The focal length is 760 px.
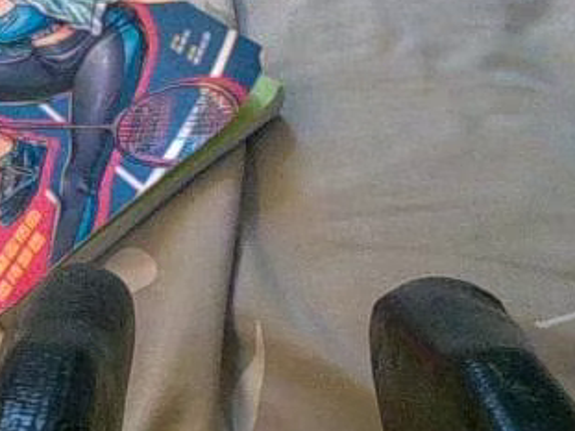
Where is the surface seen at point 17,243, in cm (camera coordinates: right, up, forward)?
(-9.9, -1.0, 26.3)

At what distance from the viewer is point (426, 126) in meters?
0.30

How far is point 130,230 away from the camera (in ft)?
0.89

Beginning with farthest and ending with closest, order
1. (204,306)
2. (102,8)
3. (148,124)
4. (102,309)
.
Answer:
(102,8) → (148,124) → (204,306) → (102,309)

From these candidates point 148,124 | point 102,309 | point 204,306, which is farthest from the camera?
point 148,124

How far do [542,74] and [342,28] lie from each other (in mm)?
83

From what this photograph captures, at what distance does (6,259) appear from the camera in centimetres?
25.9

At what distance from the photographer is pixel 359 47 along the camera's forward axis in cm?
32.3

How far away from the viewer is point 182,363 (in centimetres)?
25.0

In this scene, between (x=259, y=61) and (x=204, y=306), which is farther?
(x=259, y=61)

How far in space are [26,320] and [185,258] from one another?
186mm

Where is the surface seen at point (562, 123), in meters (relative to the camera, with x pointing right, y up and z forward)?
(0.102, 0.034, 0.298)

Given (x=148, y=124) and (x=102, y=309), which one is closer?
(x=102, y=309)

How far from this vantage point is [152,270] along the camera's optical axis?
0.26 metres

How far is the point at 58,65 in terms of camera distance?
0.31 m

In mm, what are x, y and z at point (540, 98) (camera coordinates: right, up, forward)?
(96, 44, 305)

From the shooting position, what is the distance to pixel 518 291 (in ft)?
0.86

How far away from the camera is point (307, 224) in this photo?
0.909 feet

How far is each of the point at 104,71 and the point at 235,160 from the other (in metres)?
0.07

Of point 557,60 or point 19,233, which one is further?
point 557,60

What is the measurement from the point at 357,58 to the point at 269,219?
86mm

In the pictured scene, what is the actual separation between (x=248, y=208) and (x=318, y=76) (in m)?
0.07
